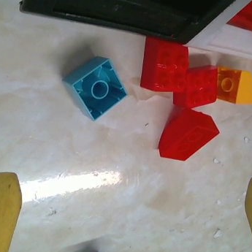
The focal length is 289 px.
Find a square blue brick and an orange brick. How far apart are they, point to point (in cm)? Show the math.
Square blue brick: at (95, 87), depth ~ 20.2 cm
Orange brick: at (235, 85), depth ~ 26.5 cm
Difference in the image plane ~ 12.1 cm
Depth difference = 26.5 - 20.2 = 6.3 cm
Total distance = sqrt(difference in the image plane**2 + depth difference**2) = sqrt(12.1**2 + 6.3**2) = 13.6 cm
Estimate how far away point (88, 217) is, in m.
0.24
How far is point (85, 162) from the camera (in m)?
0.23
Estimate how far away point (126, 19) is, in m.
0.18
